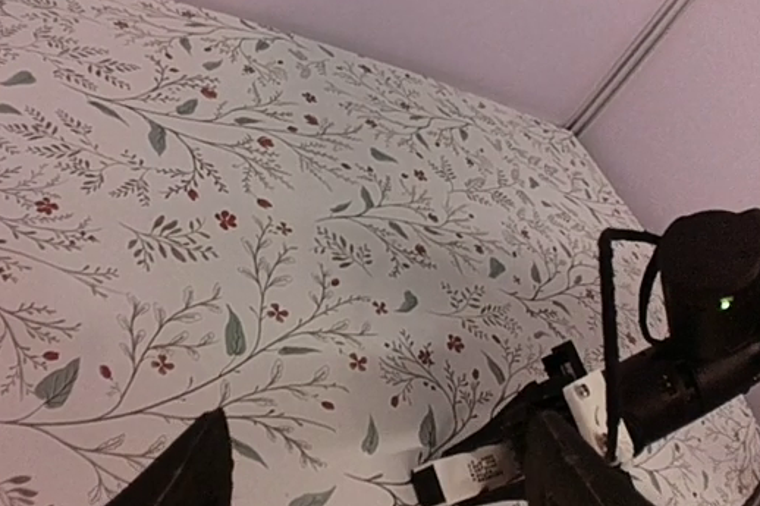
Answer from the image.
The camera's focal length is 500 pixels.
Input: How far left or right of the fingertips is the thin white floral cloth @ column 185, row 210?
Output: 13.6 centimetres left.
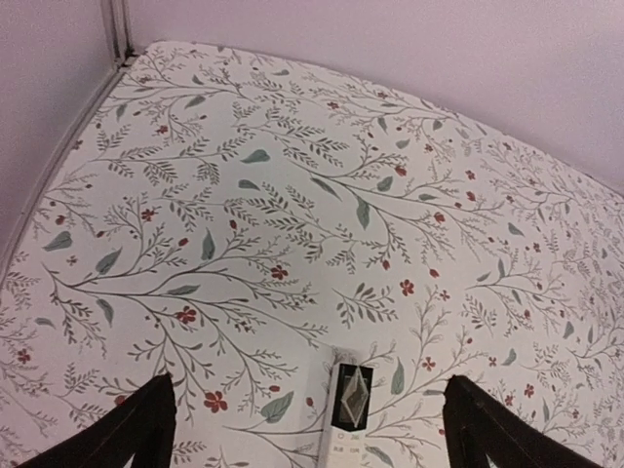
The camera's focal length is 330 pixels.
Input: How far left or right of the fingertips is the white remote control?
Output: 2.6 centimetres right.
